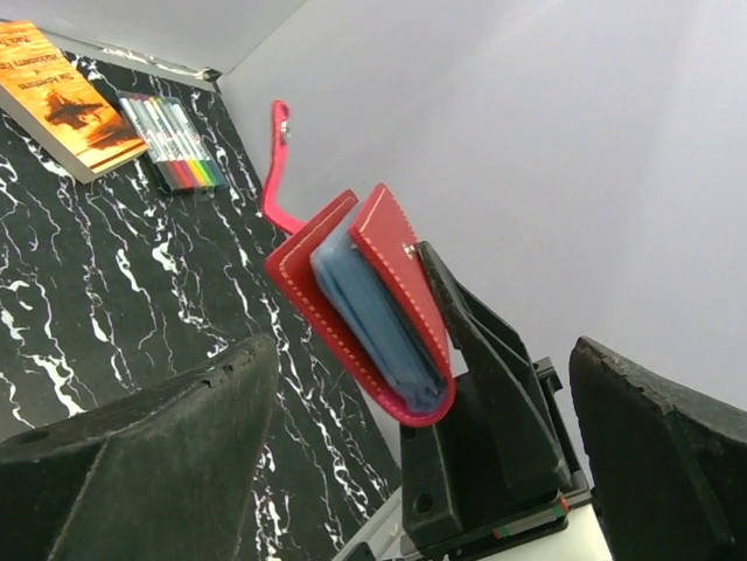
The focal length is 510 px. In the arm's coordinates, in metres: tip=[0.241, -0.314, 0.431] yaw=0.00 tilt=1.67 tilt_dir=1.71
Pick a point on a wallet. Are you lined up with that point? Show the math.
Wallet: pixel (344, 268)
Where the gripper would land if lowered straight down: left of the picture
Offset right in the picture: about -0.024 m, ignoring height (the point only appears right of the landing spot because of the viewpoint)
Offset up in the picture: about 0.021 m
Picture right, in the arm's axes = (cos(yaw), sin(yaw)) = (cos(0.00), sin(0.00)) = (1.000, 0.000)
Picture up, in the arm's axes = (-sin(yaw), cos(yaw)) = (0.000, 1.000)
Move = offset right * picture right + offset up * picture up = -0.024 * (1.000, 0.000) + 0.021 * (0.000, 1.000) = (-0.024, 0.021) m
New position = tip + move = (0.241, -0.314) + (-0.024, 0.021) = (0.217, -0.293) m
Length of the move = sqrt((-0.024)^2 + 0.021^2) = 0.032 m
Lined up (within 0.02 m)? 0.032 >= 0.02, so no
